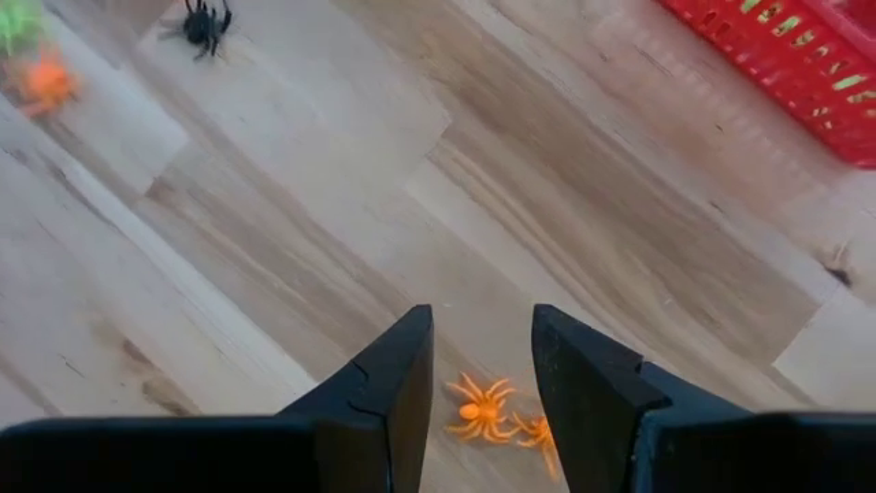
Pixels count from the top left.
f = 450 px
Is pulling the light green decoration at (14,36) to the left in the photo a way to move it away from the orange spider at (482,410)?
Yes
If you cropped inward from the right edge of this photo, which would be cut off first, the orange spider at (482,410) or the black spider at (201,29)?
The orange spider
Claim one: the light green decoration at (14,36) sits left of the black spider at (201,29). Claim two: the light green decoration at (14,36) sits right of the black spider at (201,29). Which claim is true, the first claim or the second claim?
The first claim
